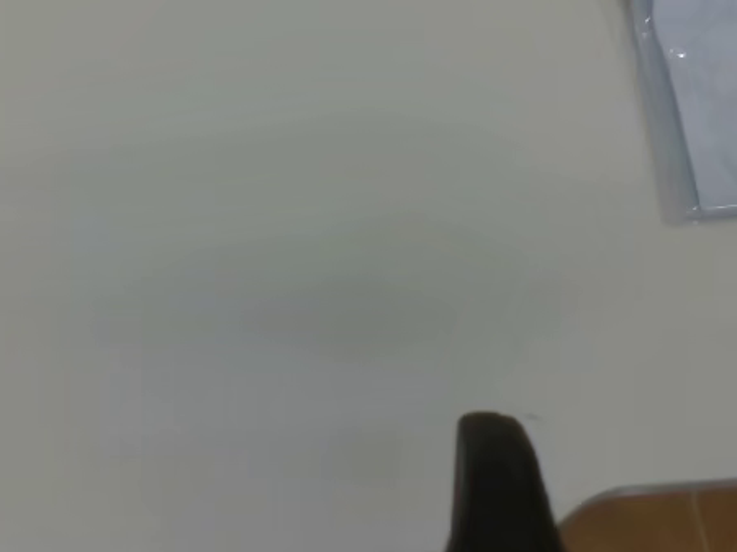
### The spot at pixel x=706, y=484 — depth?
46.9 centimetres

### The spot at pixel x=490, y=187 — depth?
52.9 centimetres

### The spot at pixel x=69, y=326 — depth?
49.7 centimetres

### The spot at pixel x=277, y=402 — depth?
48.2 centimetres

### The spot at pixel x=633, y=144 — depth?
53.8 centimetres

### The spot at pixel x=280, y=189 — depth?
52.8 centimetres

